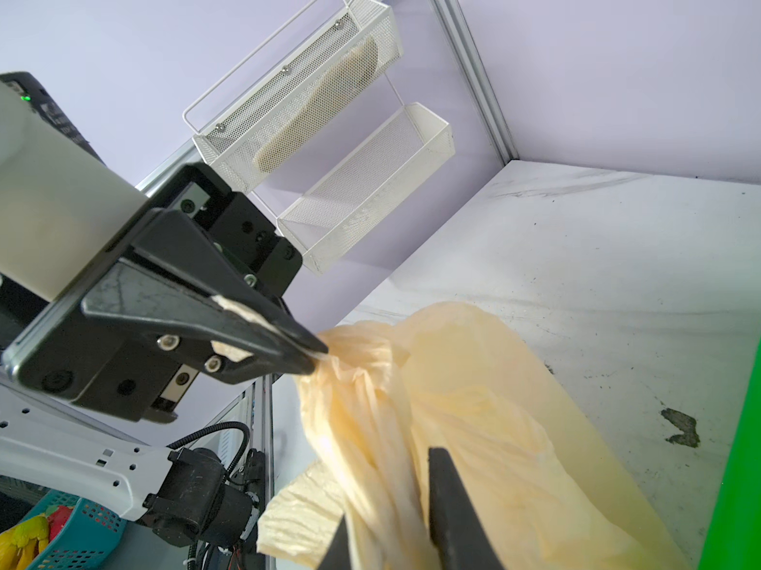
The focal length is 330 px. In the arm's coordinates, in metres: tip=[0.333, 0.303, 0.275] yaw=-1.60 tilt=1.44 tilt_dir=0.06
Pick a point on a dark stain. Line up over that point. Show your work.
Dark stain: pixel (685, 423)
Going straight down, the gripper lands at: (401, 466)
Error right in the image ≈ 0.118 m
Error up in the image ≈ 0.106 m
Image right, in the arm's axes = (cos(yaw), sin(yaw)) = (cos(-1.60), sin(-1.60)) = (-0.029, -1.000)
Image up, in the arm's axes = (-sin(yaw), cos(yaw)) = (1.000, -0.029)
Move = error right × image right + error up × image up = 0.118 × (-0.029, -1.000) + 0.106 × (1.000, -0.029) = (0.103, -0.121) m
New position = tip + move = (0.333, 0.303) + (0.103, -0.121) = (0.436, 0.182) m
Distance to move = √(0.103² + (-0.121)²) = 0.159 m
Lined up before the move (within 0.02 m)? 0.159 ≥ 0.02, so no
